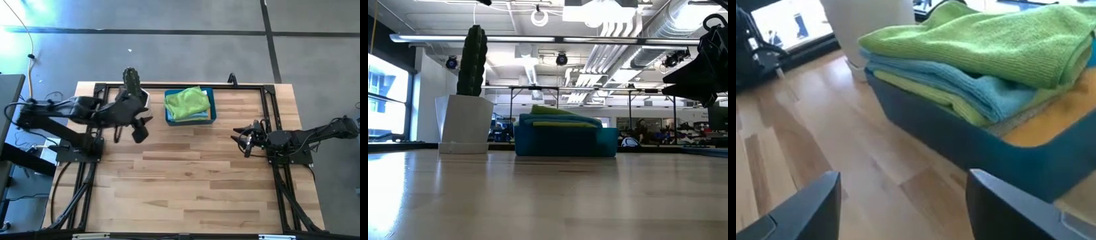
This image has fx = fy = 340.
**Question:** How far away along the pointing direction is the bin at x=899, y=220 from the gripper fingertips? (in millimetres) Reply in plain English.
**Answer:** In the gripper's forward direction, the gap from the tips to the bin at x=899, y=220 measures 149mm.

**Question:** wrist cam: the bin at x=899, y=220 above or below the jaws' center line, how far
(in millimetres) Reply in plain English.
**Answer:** The vertical component of the bin at x=899, y=220's offset from the gripper axis, in the wrist image, is 122mm down.

